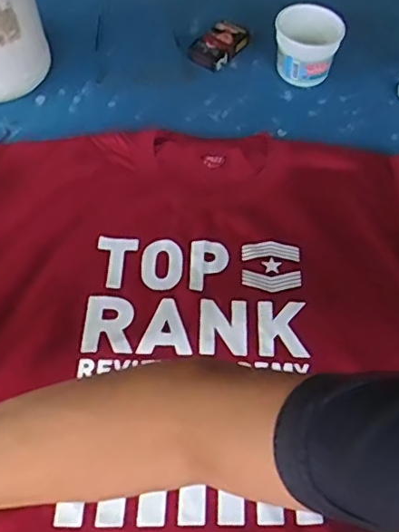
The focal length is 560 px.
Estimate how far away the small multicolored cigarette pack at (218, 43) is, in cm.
83.9
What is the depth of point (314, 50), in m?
0.757
